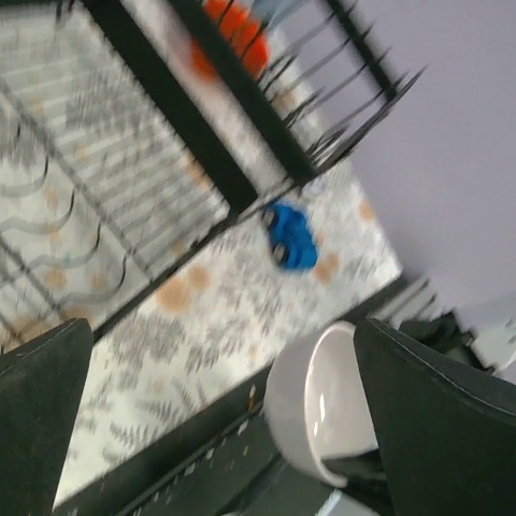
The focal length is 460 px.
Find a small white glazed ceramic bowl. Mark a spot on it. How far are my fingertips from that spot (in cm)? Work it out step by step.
Where the fingertips would meet: pixel (225, 321), depth ≈ 14.9 cm
Small white glazed ceramic bowl: pixel (342, 434), depth ≈ 36.4 cm
Forward = object depth - fingertip depth = 36.4 - 14.9 = 21.5 cm
Right of the fingertips ≈ 8.9 cm
Down from the fingertips ≈ 11.7 cm
Straight-line distance = √(forward² + right² + down²) = √(21.5² + 8.9² + 11.7²) = 26.0 cm
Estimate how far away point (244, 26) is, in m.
0.616
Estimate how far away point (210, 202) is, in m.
0.540
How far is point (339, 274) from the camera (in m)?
0.666
